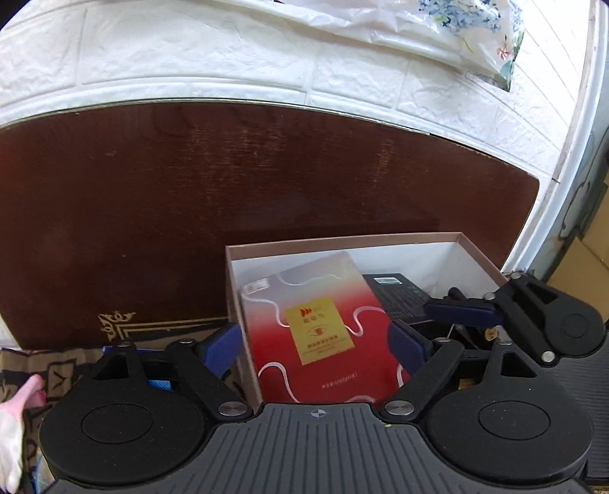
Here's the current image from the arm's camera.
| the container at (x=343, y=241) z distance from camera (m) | 0.286 |
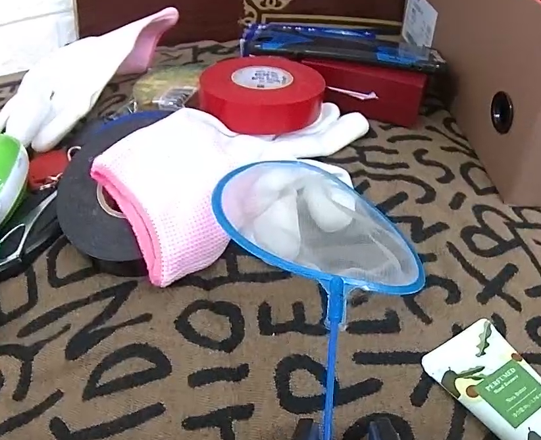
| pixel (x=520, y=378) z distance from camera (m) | 0.164 |
